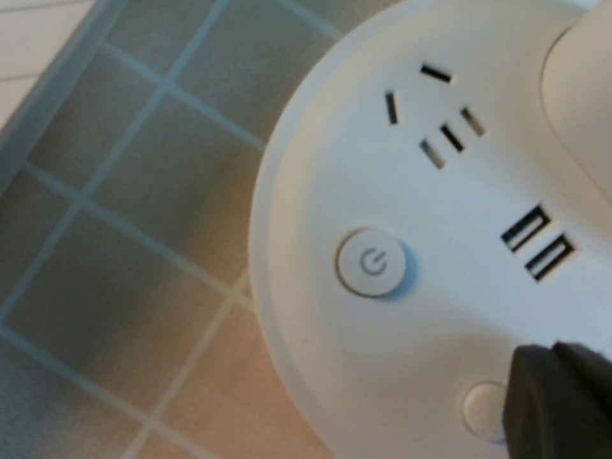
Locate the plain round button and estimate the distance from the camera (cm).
(x=482, y=408), 12.4cm

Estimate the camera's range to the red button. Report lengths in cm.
not in view

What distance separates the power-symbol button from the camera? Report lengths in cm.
about 12.6cm

